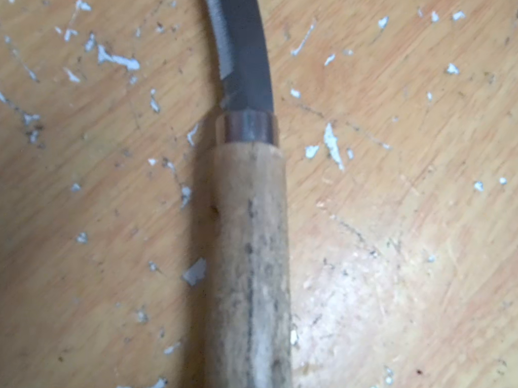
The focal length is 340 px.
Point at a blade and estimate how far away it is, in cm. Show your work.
Location: (238, 18)
Edges: (212, 26), (260, 16)
Size in the image = √((260 − 212)² + (26 − 16)²) = 49 px
True size ≈ 1.4 cm
Depth = focal length × true size / size in the image = 340 × 1.4 / 49 = 9.7 cm
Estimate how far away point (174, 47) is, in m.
0.10
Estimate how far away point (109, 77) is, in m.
0.10
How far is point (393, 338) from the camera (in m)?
0.11
